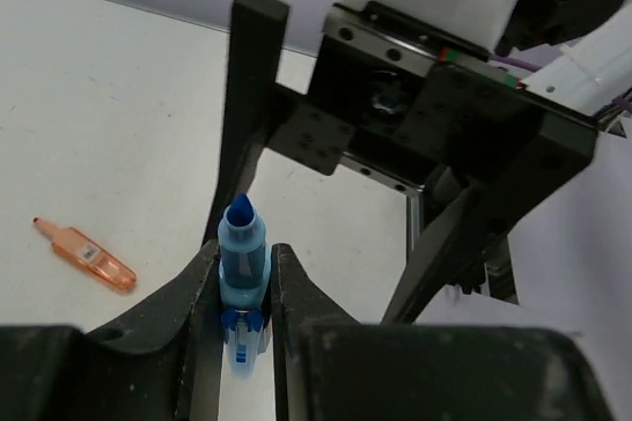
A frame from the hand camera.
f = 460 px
The orange highlighter is roughly 0.026 metres across.
Looking through the camera, the orange highlighter is about 0.414 metres away.
